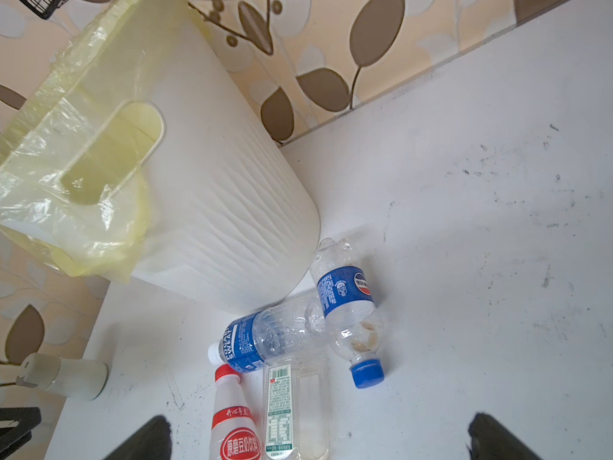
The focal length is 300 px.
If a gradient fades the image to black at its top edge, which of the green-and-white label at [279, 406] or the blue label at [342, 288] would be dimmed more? the blue label
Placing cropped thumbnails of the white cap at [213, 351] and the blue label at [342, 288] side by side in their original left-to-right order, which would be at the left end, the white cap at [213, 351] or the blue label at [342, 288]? the white cap
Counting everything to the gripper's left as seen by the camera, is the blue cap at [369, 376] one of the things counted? no
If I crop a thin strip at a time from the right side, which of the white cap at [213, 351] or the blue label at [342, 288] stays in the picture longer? the white cap
